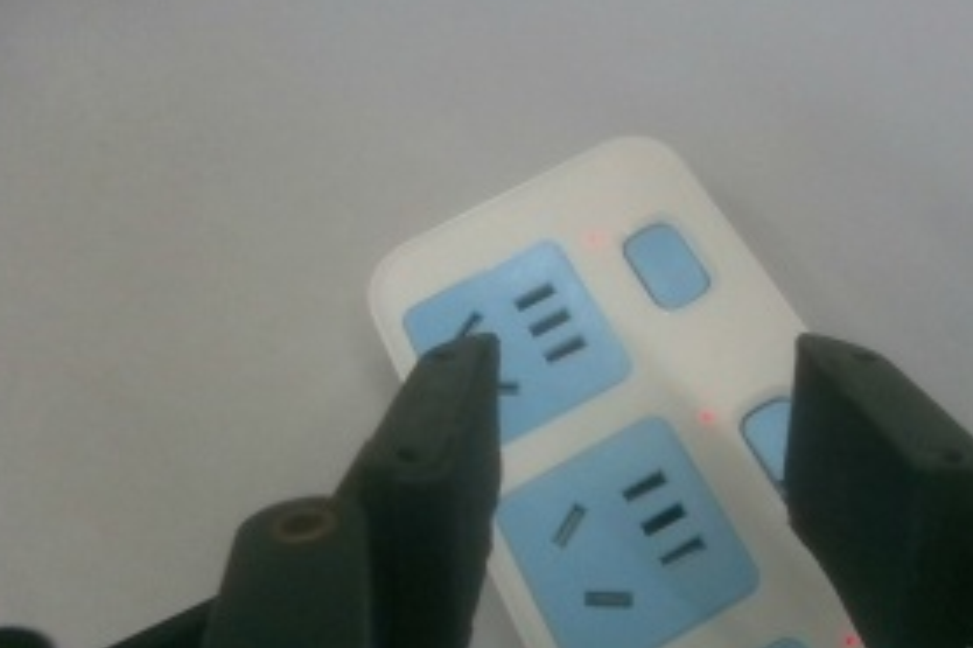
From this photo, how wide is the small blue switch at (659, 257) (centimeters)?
1.2 centimeters.
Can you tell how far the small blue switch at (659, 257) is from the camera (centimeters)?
14.8 centimeters.
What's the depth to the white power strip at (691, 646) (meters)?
0.120 meters.
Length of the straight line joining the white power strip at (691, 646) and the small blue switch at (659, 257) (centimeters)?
7.0 centimeters.
